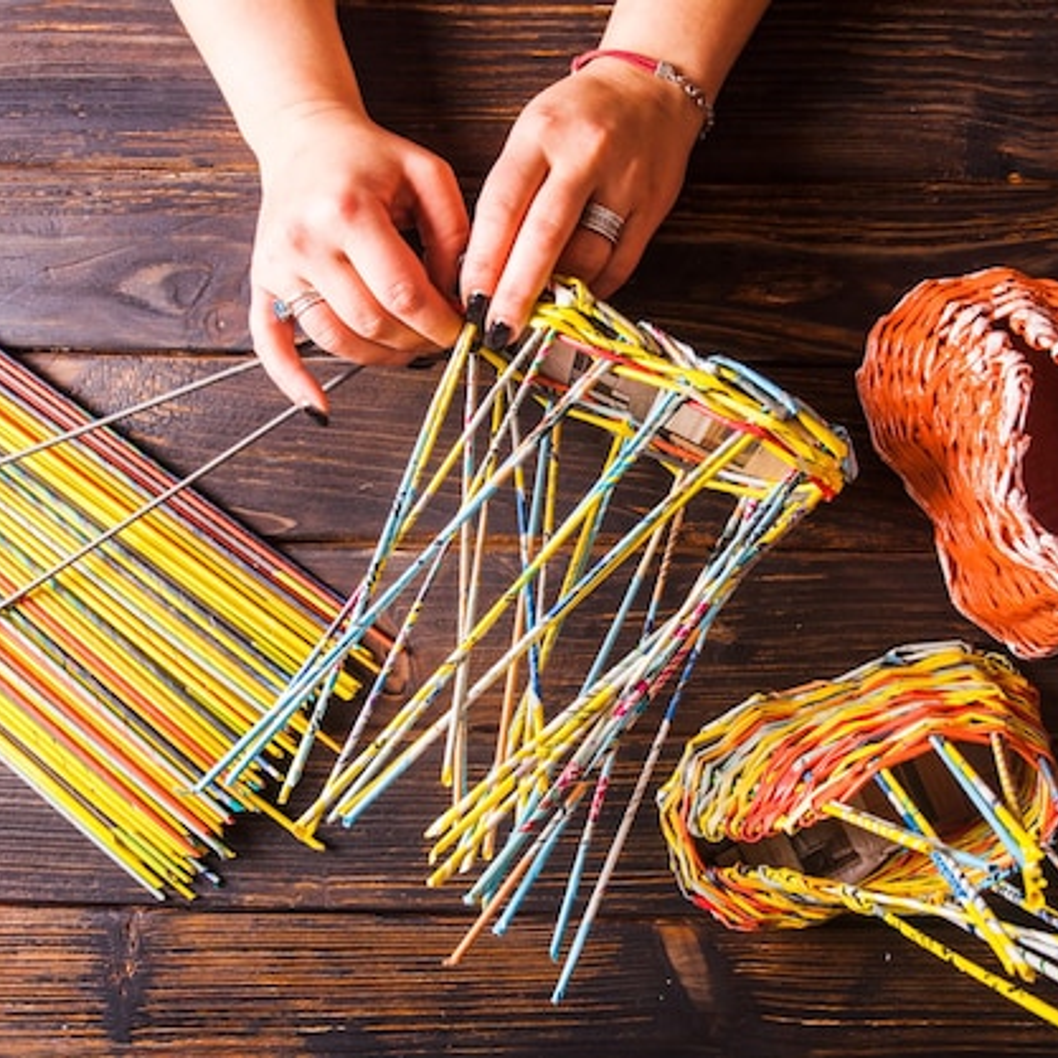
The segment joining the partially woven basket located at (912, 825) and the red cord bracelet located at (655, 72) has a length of 41 cm.
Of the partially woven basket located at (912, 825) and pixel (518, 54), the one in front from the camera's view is the partially woven basket located at (912, 825).
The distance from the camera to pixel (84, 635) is 104 cm.
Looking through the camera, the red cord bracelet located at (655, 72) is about 99 cm away.
